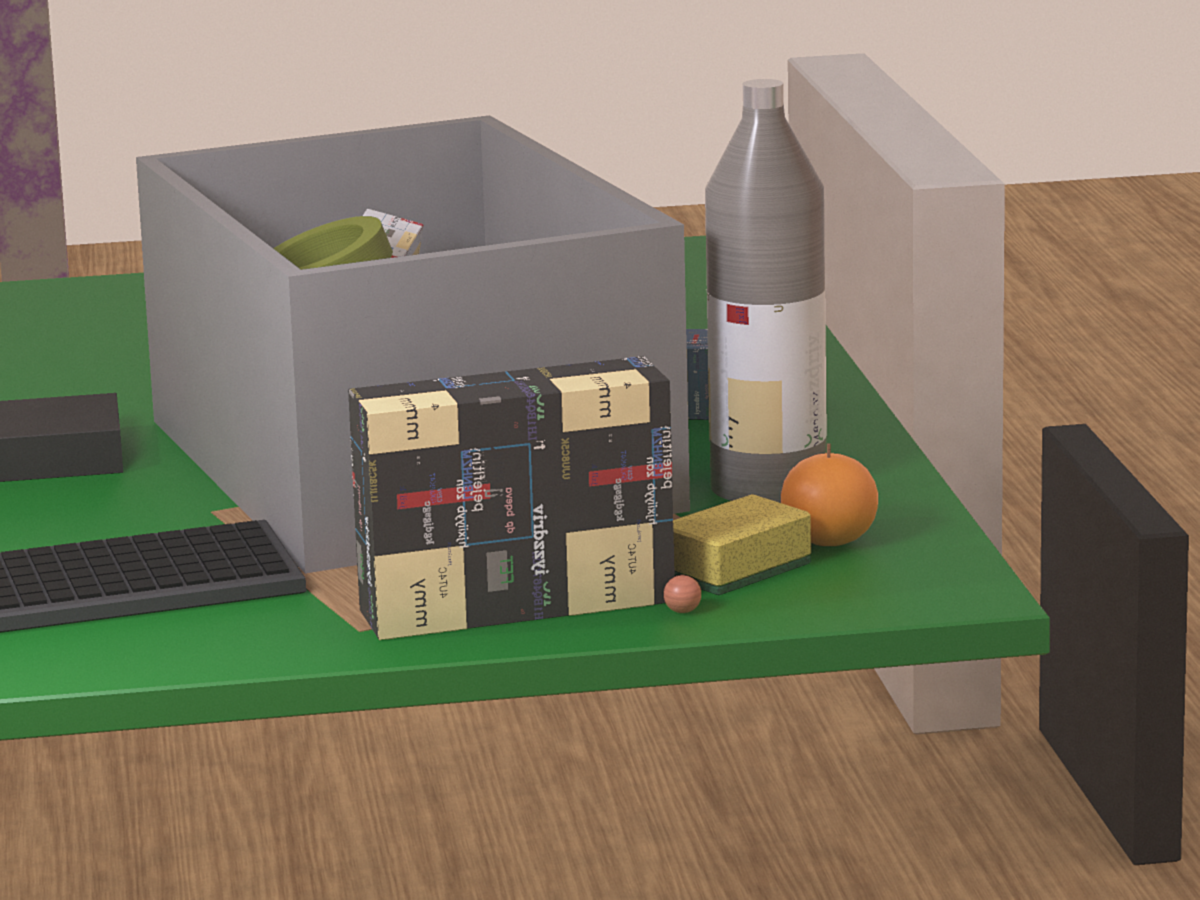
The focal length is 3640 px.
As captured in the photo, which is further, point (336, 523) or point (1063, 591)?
point (1063, 591)

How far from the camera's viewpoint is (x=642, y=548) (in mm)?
2505

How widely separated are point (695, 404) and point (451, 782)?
5.831 ft

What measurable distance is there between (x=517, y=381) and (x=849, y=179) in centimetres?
242.9

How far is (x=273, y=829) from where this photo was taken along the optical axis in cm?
448.8

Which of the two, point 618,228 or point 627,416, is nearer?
point 627,416

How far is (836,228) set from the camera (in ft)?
16.288

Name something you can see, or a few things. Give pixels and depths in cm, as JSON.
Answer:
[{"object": "box", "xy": [512, 496], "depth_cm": 246.7}, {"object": "sponge", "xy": [741, 543], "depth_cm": 253.9}]

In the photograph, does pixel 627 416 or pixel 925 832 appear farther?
pixel 925 832

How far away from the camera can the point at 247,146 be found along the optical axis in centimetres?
290.9

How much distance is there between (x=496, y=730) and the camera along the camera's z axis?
4769 mm

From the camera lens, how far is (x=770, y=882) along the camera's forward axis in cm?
430.3

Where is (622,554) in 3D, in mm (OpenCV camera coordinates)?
(15, 72, 2502)

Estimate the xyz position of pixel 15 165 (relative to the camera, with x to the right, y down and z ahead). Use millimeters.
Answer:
(-872, -424, 5428)

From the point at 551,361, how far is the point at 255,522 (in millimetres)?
248

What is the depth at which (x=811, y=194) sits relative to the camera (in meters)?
2.659

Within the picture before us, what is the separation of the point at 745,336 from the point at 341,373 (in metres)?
0.312

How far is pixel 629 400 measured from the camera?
247.0cm
